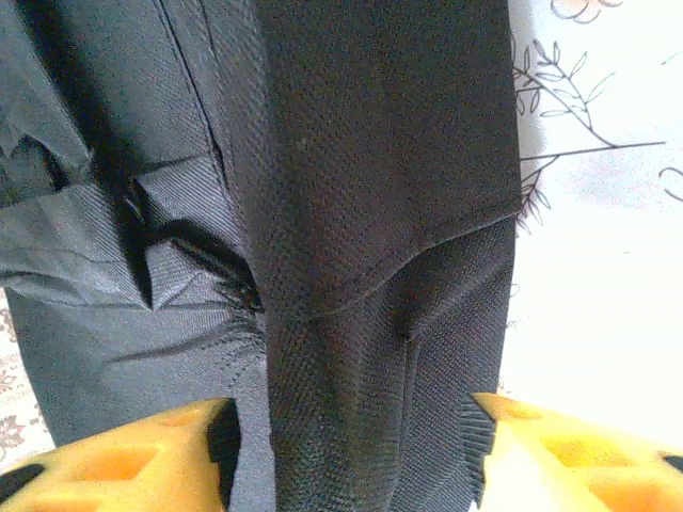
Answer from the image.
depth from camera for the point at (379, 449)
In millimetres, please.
around 89 millimeters
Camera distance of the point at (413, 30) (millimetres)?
around 88 millimeters
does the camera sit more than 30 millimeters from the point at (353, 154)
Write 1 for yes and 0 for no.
1
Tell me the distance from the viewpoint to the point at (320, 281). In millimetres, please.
around 70 millimeters
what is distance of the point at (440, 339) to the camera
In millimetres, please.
around 111 millimeters
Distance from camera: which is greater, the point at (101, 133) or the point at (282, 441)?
the point at (101, 133)
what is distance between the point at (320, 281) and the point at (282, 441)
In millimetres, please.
around 31 millimeters
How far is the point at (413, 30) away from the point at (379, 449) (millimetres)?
around 90 millimeters
